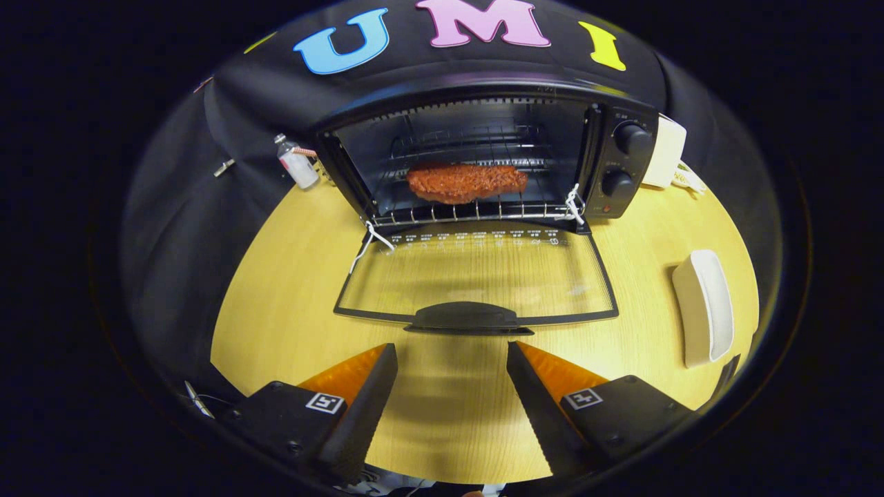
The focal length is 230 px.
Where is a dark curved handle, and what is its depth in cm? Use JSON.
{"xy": [469, 319], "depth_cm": 21.0}
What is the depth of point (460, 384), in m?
0.191
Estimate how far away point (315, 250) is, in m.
0.345
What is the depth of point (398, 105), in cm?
13.8
